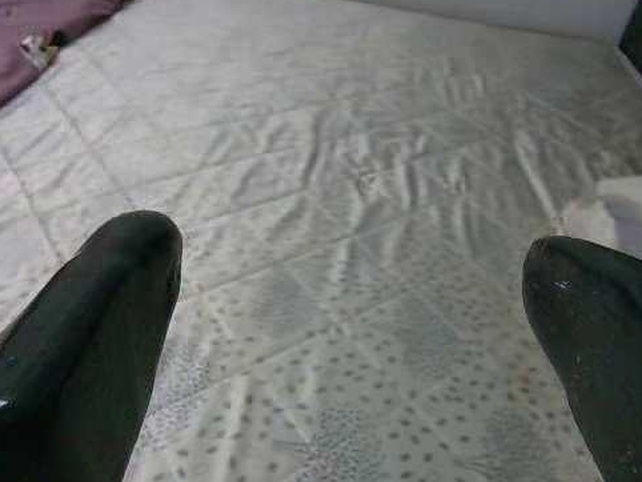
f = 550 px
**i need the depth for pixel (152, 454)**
414 mm, roughly.

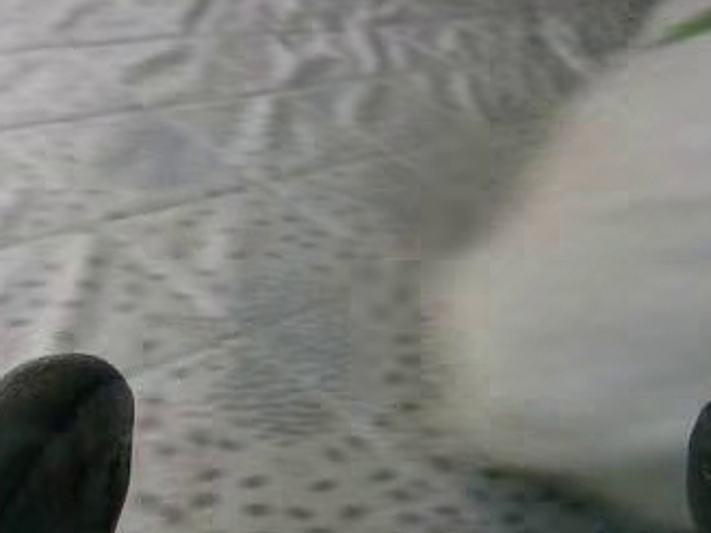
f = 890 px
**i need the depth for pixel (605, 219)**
273 mm, roughly.

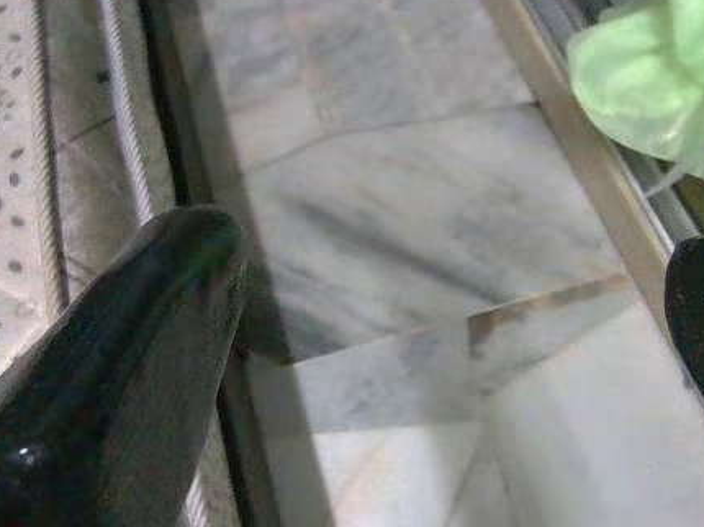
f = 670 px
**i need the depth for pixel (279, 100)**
938 mm, roughly.

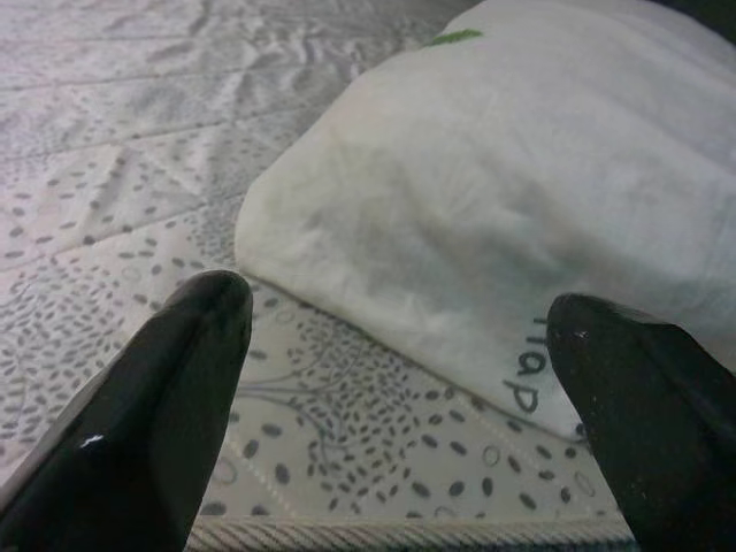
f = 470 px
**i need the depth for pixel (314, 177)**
265 mm, roughly.

